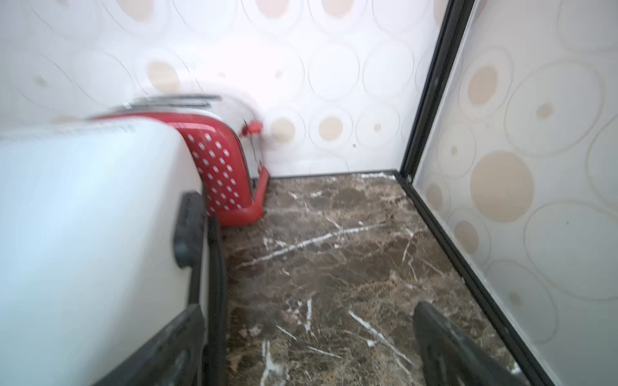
1. Give me the range from the camera to the surface at x=159, y=193.
A) 17 cm
B) 12 cm
A
2. Tell me how far into the scene the surface at x=295, y=144 sits, measured from the camera.
A) 112 cm
B) 52 cm
C) 518 cm
D) 241 cm
B
3. What's the camera depth reading for the surface at x=388, y=325?
A) 28 cm
B) 58 cm
A
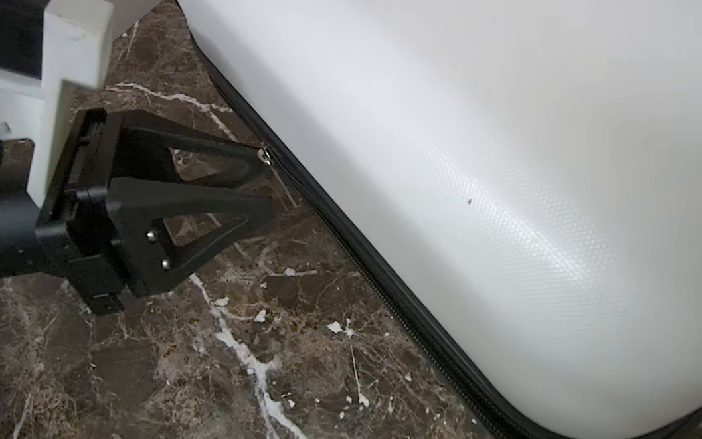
4. Give me the range from the camera to the surface at x=603, y=416.
A) 3 cm
B) 6 cm
C) 2 cm
D) 12 cm
D
5. Tell me how far into the scene the surface at x=134, y=189 sits, measured from the camera.
A) 43 cm
B) 25 cm
B
6. What's the camera depth reading for the surface at x=513, y=307?
A) 12 cm
B) 6 cm
C) 24 cm
D) 3 cm
A
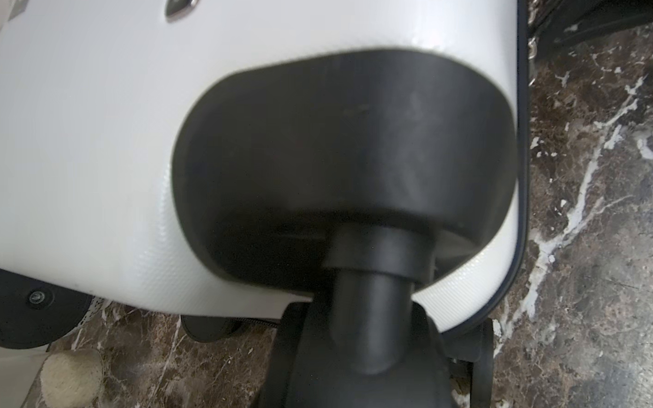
7. Give me the range from the camera to the surface at x=548, y=44.
A) 9 cm
B) 17 cm
B
8. Tell me how far into the scene the surface at x=603, y=152 sits, measured from the camera.
A) 23 cm
B) 12 cm
A
9. What's the camera depth reading for the surface at x=631, y=67?
A) 23 cm
B) 50 cm
C) 5 cm
D) 11 cm
A
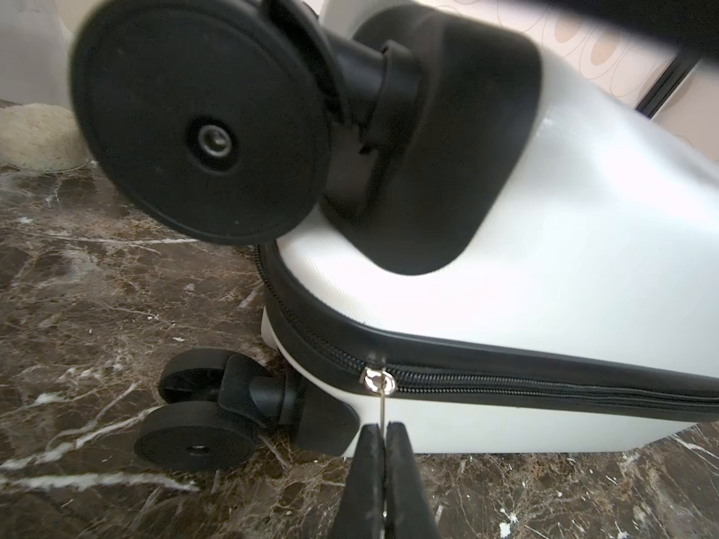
10. Give me the range from the camera to the surface at x=62, y=482.
A) 9 cm
B) 17 cm
C) 32 cm
D) 4 cm
B
11. Tell me how far into the scene the surface at x=512, y=379 sits, measured from the camera.
A) 24 cm
B) 13 cm
B
12. What's the camera depth reading for the surface at x=101, y=63?
A) 3 cm
B) 2 cm
C) 6 cm
D) 1 cm
C
